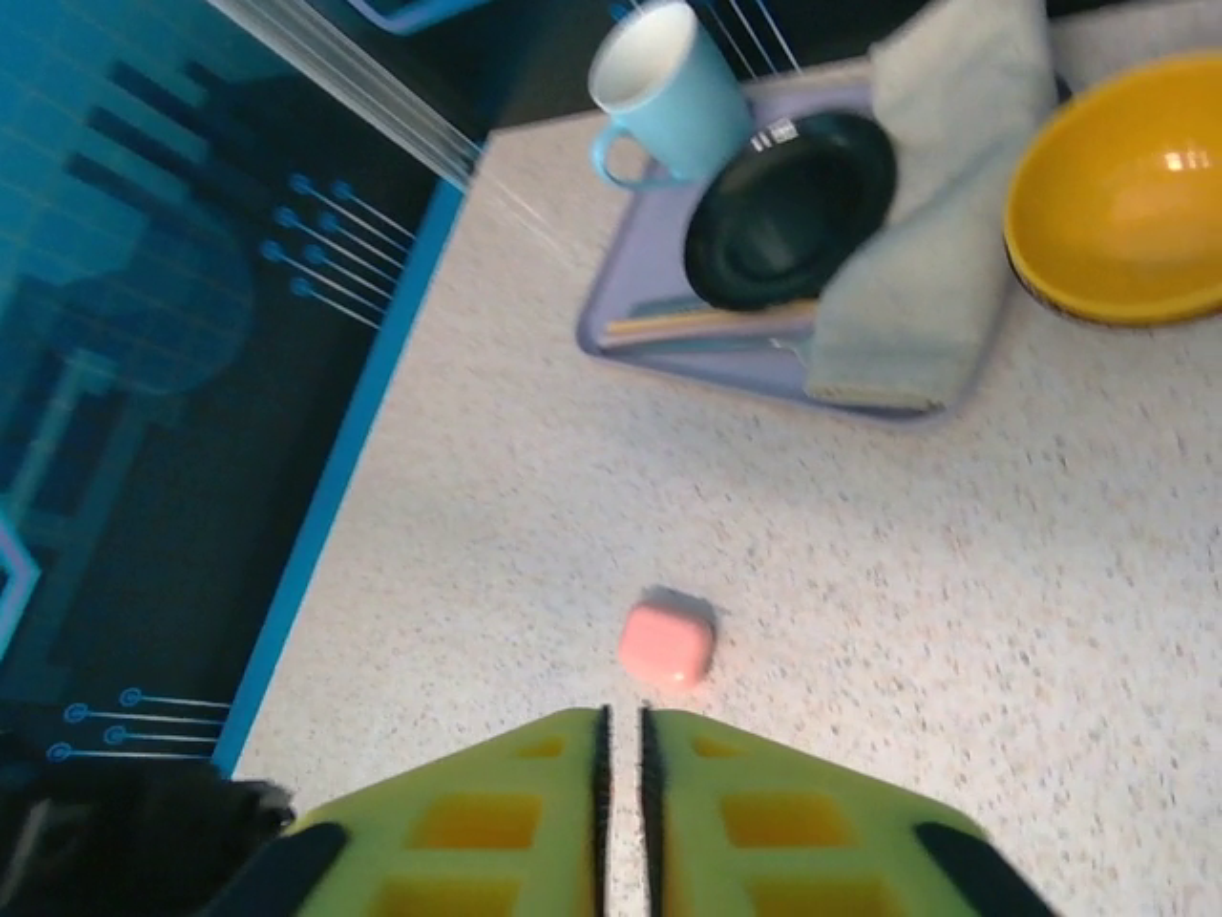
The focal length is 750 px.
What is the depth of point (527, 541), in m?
0.565
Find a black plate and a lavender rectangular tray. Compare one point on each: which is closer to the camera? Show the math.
Black plate: at (804, 195), depth ≈ 48.3 cm
Lavender rectangular tray: at (642, 268), depth ≈ 57.2 cm
Comparison: 48.3 < 57.2
Answer: black plate
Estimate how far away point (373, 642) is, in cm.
64.1
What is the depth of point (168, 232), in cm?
66.5
